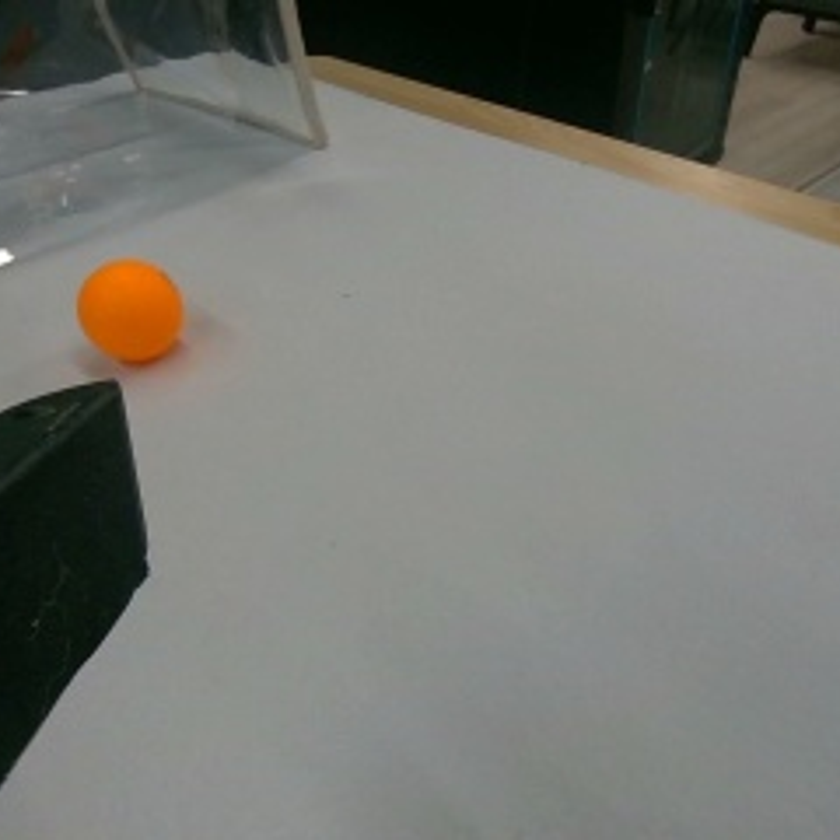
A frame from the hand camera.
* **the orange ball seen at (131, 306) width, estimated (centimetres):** 3.8
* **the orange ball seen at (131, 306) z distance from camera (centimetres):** 29.4
